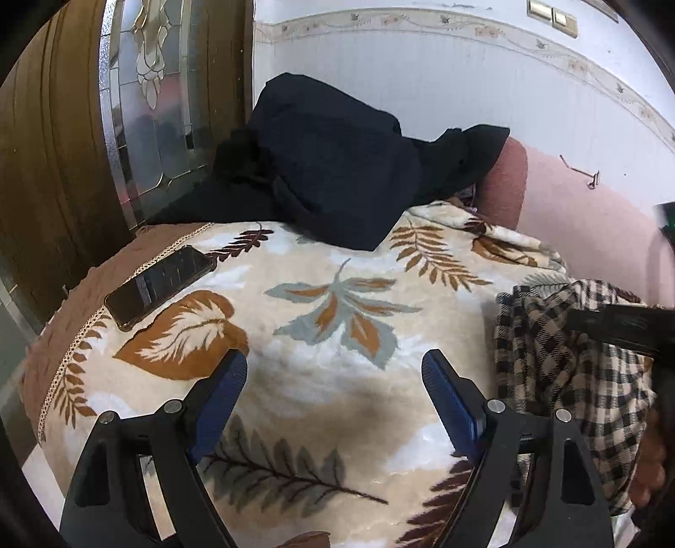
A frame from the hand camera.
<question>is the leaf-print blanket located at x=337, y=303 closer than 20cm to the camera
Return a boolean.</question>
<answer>False</answer>
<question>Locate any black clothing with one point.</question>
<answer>x=333, y=168</answer>
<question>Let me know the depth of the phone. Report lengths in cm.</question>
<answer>Approximately 28.2cm</answer>
